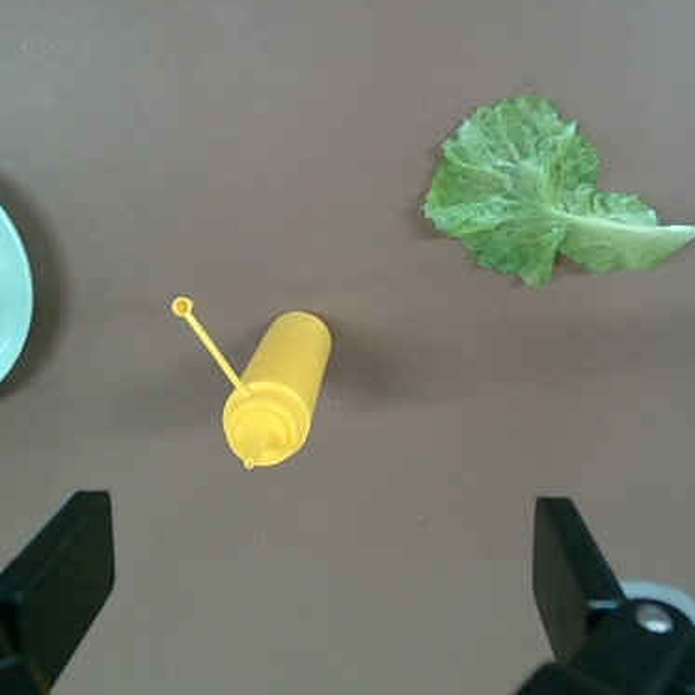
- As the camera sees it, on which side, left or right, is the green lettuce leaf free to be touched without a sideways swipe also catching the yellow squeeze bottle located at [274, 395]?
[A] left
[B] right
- [B] right
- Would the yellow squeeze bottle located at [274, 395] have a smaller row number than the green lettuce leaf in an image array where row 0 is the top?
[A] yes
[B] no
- [B] no
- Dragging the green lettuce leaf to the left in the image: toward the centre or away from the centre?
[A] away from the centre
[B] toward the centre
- [B] toward the centre
